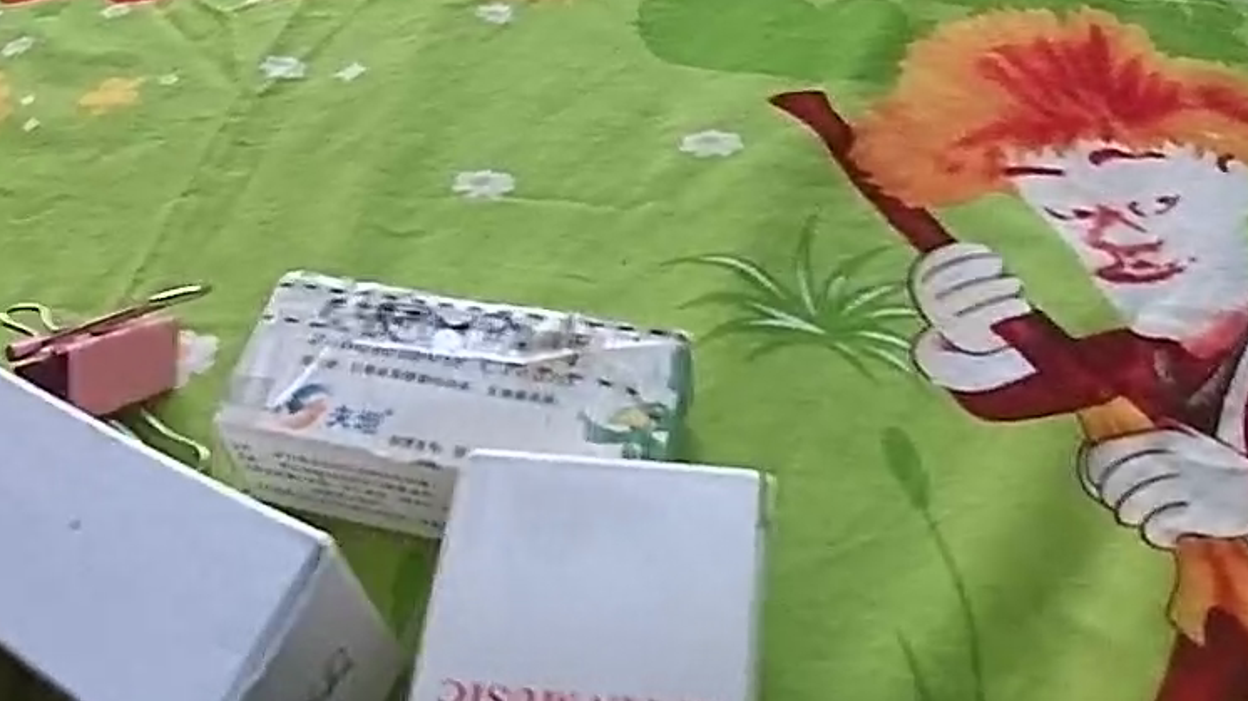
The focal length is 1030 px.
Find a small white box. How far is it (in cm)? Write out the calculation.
Location: (586, 673)
Endpoints: (423, 631), (757, 654)
Span in pixels = sqrt((757 - 423)**2 + (654 - 631)**2) = 335 px
True span ~ 4.0 cm
Depth = focal length * true span / span in pixels = 1030 * 4.0 / 335 = 12.3 cm
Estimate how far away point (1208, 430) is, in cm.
18.9
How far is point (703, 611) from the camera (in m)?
0.12
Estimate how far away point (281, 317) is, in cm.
15.9
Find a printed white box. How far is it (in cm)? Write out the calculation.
Location: (363, 393)
Endpoints: (434, 534), (469, 299)
Span in pixels = sqrt((469 - 434)**2 + (534 - 299)**2) = 238 px
True span ~ 3.8 cm
Depth = focal length * true span / span in pixels = 1030 * 3.8 / 238 = 16.4 cm
